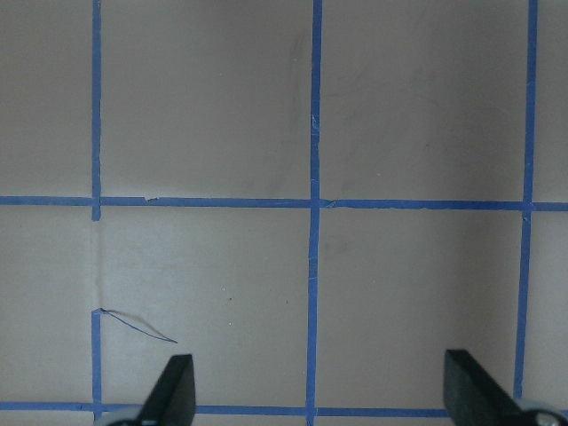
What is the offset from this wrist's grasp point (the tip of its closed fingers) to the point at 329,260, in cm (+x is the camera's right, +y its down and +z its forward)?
(3.8, -0.4, 30.6)

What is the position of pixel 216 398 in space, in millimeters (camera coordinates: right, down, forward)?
(-79, 213, 475)

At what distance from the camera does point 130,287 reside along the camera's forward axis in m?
0.469

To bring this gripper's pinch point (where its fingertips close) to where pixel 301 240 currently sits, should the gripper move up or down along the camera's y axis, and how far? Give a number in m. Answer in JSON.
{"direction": "up", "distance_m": 0.027}

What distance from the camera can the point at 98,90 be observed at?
45.7cm

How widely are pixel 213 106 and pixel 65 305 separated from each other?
0.283m

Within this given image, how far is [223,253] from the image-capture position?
46.6cm

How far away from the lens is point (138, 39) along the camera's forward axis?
1.490ft

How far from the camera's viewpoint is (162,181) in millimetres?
462

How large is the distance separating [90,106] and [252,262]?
25.0 cm

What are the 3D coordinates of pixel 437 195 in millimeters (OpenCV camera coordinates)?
(170, -19, 462)

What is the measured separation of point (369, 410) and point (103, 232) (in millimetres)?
366

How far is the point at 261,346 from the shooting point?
1.548 feet

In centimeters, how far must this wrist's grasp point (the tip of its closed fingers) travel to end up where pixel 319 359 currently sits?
33.2

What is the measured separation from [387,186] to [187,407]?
14.51 inches

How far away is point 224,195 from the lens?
1.519ft

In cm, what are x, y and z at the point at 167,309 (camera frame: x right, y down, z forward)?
(-13.5, 11.0, 47.0)

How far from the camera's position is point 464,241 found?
46.5 cm

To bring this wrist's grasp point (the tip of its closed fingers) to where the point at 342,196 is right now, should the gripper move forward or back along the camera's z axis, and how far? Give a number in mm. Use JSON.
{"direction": "forward", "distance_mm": 302}

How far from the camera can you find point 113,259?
0.467 m

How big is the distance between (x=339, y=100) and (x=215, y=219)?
192 mm

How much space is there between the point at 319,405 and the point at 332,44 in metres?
0.407
